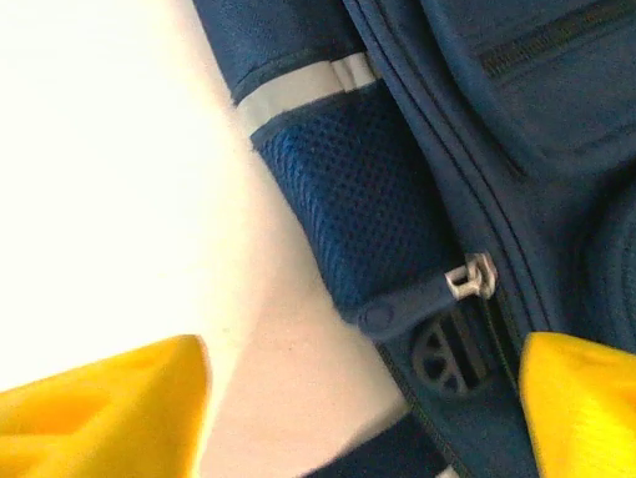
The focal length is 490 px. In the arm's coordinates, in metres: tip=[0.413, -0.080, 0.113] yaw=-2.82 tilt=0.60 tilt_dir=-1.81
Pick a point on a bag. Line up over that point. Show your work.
Bag: at (490, 78)
Where the gripper would land: (279, 284)
Gap right in the image ≈ 0.049 m
Gap up in the image ≈ 0.065 m
Image right, in the arm's axes = (cos(yaw), sin(yaw)) = (cos(-2.82), sin(-2.82)) = (-0.949, -0.316)
Image up, in the arm's axes = (-sin(yaw), cos(yaw)) = (0.316, -0.949)
Move = gap right × image right + gap up × image up = 0.049 × (-0.949, -0.316) + 0.065 × (0.316, -0.949) = (-0.026, -0.077) m
Goal = tip + move = (0.413, -0.080) + (-0.026, -0.077) = (0.387, -0.157) m
Distance to move = √((-0.026)² + (-0.077)²) = 0.081 m
Lined up before moving (within 0.02 m)? 0.081 ≥ 0.02, so no
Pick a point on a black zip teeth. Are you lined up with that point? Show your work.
Black zip teeth: at (504, 56)
Where the gripper would land: (279, 284)
Gap right in the image ≈ 0.054 m
Gap up in the image ≈ 0.071 m
Image right, in the arm's axes = (cos(yaw), sin(yaw)) = (cos(-2.82), sin(-2.82)) = (-0.949, -0.316)
Image up, in the arm's axes = (-sin(yaw), cos(yaw)) = (0.316, -0.949)
Move = gap right × image right + gap up × image up = 0.054 × (-0.949, -0.316) + 0.071 × (0.316, -0.949) = (-0.029, -0.084) m
Goal = tip + move = (0.413, -0.080) + (-0.029, -0.084) = (0.384, -0.164) m
Distance to move = √((-0.029)² + (-0.084)²) = 0.089 m
Lined up (within 0.02 m)? 0.089 ≥ 0.02, so no
